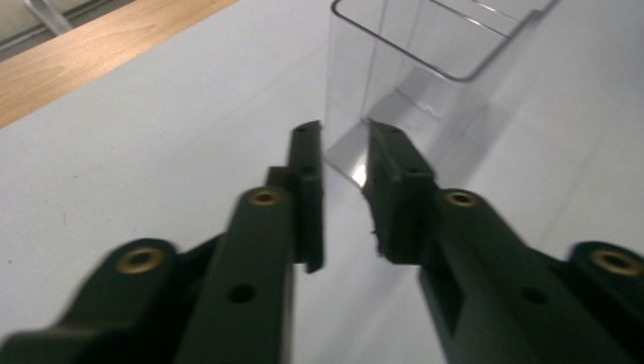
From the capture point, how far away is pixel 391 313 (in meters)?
0.166

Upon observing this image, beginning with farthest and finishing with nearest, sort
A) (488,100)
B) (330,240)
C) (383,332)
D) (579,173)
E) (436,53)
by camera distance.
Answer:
(436,53) → (488,100) → (579,173) → (330,240) → (383,332)

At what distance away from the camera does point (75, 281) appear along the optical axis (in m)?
0.168

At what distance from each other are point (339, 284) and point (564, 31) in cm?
30.4

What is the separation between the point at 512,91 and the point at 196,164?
0.769 feet

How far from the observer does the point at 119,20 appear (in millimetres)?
306

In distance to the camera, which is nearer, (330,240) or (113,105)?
(330,240)

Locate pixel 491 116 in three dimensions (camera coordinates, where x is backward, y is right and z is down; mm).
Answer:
(-235, 121, -48)

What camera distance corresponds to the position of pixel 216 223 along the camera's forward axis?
187 millimetres

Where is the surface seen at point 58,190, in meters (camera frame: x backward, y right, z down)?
(-0.194, -0.157, 0.005)

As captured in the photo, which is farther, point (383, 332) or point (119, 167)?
point (119, 167)

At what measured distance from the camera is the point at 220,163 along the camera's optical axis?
20.8cm

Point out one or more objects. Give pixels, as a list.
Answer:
- clear box [403,84]

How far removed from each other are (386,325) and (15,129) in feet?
0.858

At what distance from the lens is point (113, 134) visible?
0.217 meters

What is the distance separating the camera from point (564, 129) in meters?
0.232

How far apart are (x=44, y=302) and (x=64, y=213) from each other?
50 mm

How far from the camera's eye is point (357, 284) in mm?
173
